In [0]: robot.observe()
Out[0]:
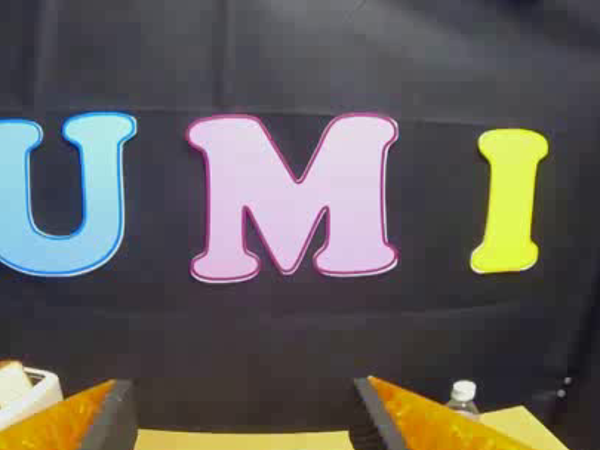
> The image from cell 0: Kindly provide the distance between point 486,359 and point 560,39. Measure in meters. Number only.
0.785
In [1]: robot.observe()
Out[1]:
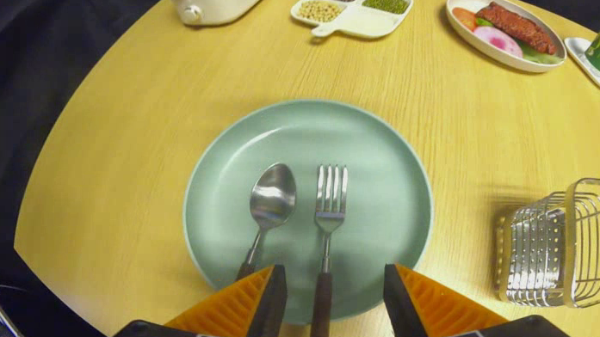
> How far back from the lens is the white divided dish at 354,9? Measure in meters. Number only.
0.341
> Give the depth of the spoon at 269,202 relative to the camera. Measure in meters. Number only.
0.236
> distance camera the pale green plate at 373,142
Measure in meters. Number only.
0.247
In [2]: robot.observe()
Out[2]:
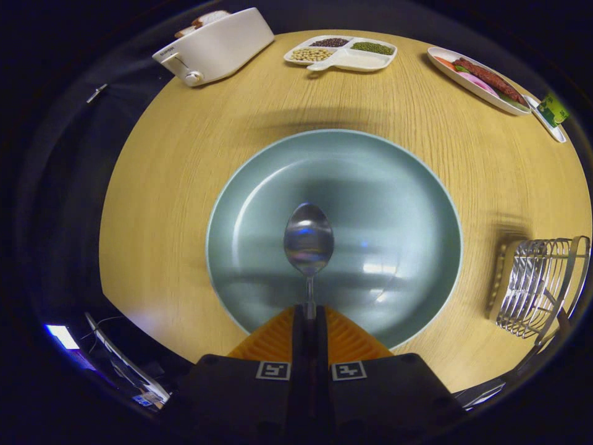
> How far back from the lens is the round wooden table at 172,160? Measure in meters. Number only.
0.239
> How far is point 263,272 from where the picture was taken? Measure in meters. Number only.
0.174
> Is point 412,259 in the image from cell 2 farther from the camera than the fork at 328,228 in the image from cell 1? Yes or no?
No
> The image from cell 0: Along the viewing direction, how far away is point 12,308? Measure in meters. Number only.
0.785
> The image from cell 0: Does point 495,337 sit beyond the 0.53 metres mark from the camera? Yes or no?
Yes
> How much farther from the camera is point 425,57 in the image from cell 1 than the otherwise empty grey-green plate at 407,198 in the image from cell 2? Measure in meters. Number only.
0.148
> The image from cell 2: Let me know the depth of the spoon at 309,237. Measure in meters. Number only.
0.140
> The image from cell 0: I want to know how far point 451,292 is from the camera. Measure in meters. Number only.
0.894
